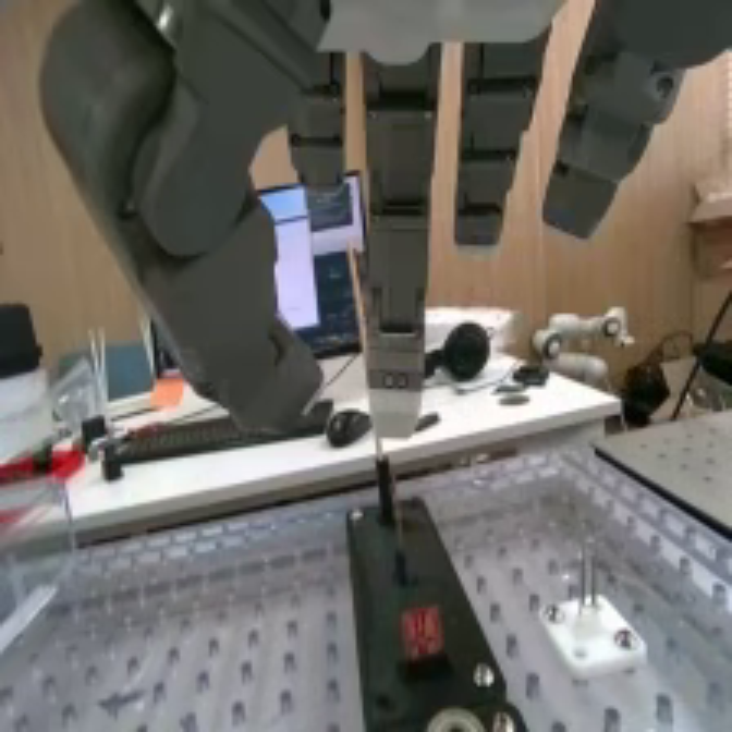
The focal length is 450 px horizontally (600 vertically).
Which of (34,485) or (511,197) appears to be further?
(511,197)

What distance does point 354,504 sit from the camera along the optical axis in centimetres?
41.6

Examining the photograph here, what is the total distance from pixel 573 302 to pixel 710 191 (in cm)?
100.3

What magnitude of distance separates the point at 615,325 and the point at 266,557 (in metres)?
2.646

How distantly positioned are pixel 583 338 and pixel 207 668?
8.924 ft

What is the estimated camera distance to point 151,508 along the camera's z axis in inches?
26.91

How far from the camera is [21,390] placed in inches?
45.26

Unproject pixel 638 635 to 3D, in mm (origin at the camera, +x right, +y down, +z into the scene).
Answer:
(140, 107, 232)

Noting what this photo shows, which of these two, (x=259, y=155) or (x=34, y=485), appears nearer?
(x=34, y=485)

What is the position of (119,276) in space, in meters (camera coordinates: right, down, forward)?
(-1.491, -0.395, 2.638)

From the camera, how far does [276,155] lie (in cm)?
267.6

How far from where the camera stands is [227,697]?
0.239 metres

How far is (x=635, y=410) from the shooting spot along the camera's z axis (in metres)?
2.757

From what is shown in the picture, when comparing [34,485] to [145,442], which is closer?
[34,485]

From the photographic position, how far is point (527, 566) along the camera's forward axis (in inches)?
11.65

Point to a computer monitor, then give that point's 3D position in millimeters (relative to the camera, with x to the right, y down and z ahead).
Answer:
[299,276], at (-168, -156, 1049)

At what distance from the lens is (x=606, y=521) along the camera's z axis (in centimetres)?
32.9

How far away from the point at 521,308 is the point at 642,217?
0.943m
